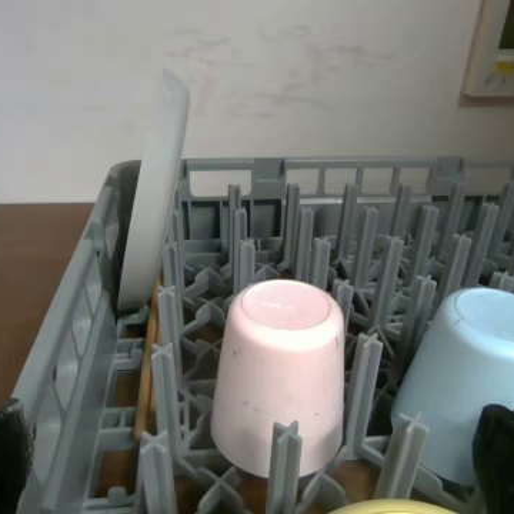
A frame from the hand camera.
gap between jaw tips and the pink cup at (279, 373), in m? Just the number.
0.123
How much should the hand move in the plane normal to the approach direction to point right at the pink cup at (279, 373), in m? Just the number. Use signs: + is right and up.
0.013, -0.068
